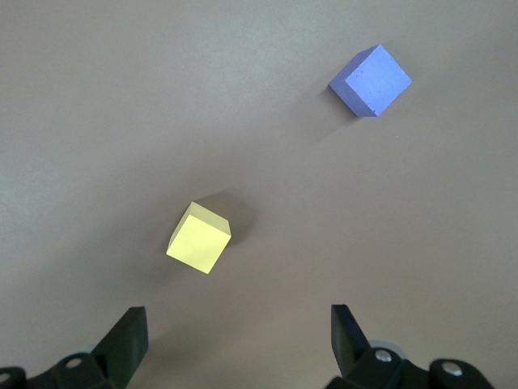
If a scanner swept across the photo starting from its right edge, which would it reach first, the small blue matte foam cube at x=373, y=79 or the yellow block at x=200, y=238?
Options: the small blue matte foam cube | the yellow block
the small blue matte foam cube
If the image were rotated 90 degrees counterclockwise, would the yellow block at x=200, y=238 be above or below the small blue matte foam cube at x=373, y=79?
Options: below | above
below
